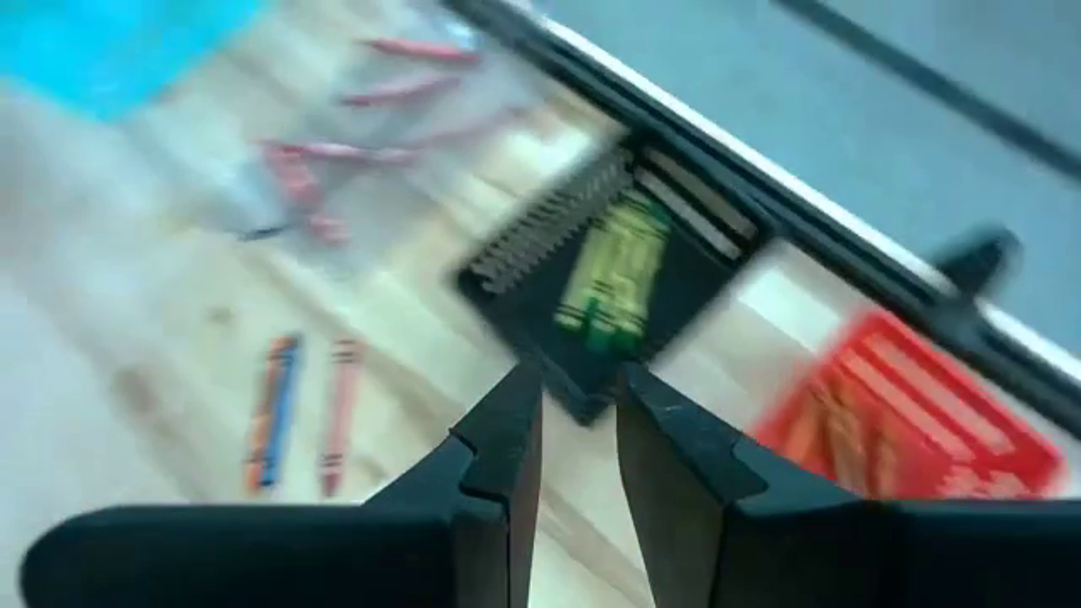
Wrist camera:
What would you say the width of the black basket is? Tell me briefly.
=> Approximately 15.0 cm.
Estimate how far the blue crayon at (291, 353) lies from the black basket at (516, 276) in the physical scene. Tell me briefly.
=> The distance is about 14.8 cm.
